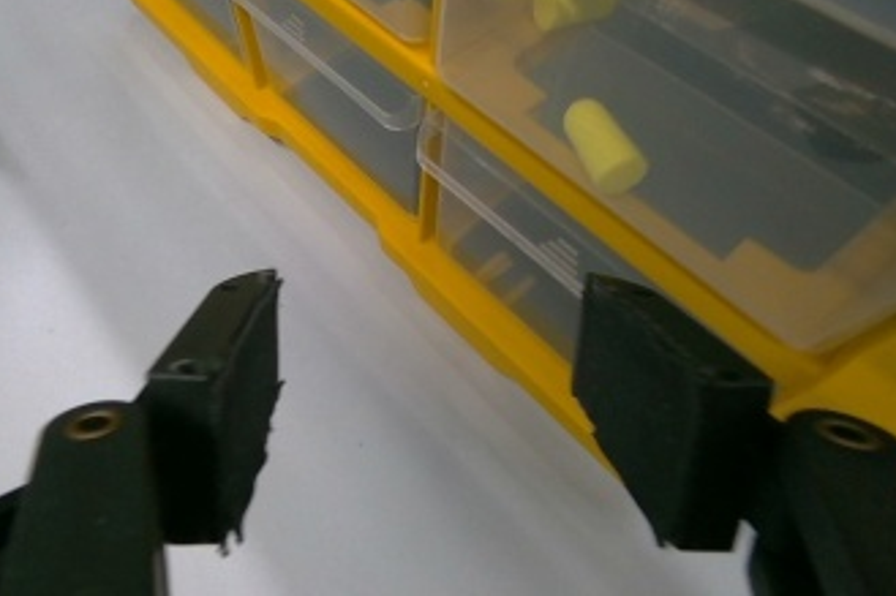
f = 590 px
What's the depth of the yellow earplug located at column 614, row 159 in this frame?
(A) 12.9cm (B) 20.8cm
A
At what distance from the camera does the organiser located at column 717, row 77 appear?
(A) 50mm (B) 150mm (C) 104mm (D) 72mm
C
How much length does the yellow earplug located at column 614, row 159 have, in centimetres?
2.3cm
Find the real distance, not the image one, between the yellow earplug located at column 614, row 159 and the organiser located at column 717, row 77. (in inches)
1.1in
